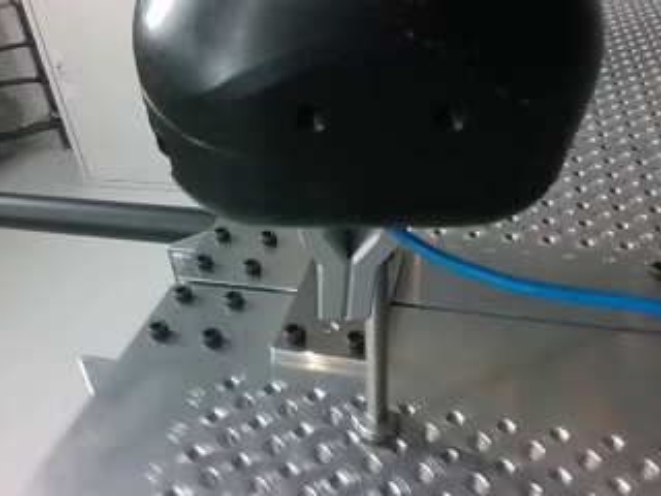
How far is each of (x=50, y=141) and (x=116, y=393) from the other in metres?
2.163

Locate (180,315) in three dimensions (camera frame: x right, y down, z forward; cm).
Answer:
(-7.9, 3.6, 32.8)

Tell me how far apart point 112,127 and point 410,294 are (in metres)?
1.662

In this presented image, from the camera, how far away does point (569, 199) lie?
39.9 cm

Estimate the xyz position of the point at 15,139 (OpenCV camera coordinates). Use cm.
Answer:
(-108.1, -37.3, 211.5)

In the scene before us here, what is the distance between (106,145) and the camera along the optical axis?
184.9 centimetres

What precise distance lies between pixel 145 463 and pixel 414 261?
180 mm

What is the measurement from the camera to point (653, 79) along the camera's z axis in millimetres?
546

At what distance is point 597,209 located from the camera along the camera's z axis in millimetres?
387

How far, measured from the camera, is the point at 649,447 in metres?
0.247

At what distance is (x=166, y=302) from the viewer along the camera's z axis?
33.7cm

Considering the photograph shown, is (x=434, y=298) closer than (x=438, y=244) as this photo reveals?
Yes

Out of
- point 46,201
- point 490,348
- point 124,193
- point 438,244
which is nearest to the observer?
point 490,348

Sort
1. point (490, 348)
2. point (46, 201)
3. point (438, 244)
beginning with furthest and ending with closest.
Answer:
point (46, 201), point (438, 244), point (490, 348)

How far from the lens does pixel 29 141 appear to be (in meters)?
2.196

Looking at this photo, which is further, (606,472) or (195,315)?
(195,315)

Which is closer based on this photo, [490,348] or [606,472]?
[606,472]

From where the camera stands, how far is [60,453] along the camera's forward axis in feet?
0.842

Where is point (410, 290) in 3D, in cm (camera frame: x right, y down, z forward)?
(4.2, 2.2, 33.4)

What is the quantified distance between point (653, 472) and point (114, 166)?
1.855 metres

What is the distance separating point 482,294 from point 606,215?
4.33 inches

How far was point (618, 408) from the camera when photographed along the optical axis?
263 millimetres

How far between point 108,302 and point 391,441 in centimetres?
135.4
